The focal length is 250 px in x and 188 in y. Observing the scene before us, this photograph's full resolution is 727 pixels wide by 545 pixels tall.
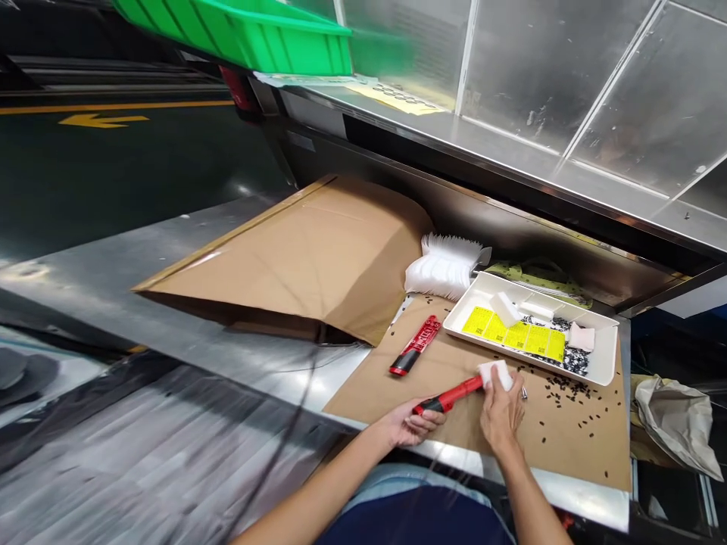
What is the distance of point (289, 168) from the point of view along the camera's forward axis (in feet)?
2.969

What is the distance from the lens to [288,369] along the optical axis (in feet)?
1.838

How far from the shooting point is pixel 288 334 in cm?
61.4

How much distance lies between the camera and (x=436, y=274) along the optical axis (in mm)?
557

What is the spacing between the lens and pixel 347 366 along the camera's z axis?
1.781ft

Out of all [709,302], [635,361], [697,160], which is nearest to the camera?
[697,160]

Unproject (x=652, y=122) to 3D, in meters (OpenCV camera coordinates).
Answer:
(0.368, -0.292, 0.205)

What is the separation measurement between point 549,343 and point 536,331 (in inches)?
1.89

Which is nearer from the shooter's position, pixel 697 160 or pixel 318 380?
pixel 697 160

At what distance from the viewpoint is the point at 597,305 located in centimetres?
53.4

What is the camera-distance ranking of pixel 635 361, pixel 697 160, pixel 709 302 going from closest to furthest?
1. pixel 697 160
2. pixel 709 302
3. pixel 635 361

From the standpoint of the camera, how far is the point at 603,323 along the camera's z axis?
0.418m

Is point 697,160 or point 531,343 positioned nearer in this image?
point 697,160

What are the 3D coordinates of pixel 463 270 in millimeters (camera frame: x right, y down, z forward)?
(201, -6, 553)

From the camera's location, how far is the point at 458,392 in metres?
0.420

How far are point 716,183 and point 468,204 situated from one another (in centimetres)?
49.3

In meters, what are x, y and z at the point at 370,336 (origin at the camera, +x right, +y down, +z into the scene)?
(0.011, 0.163, 0.542)

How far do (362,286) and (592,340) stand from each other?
0.534m

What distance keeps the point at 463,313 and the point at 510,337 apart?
0.134 meters

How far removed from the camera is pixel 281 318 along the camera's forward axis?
2.098 feet

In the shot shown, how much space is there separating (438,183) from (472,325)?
0.448 meters

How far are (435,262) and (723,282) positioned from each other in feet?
2.263

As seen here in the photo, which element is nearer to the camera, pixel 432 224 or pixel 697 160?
pixel 697 160
